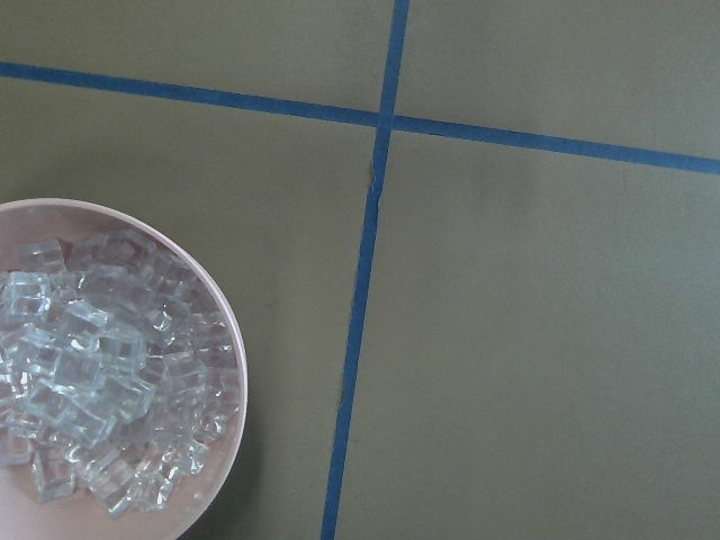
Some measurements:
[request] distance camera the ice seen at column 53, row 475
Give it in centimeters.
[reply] around 32.1 cm
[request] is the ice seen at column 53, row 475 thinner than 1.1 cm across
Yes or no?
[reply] no
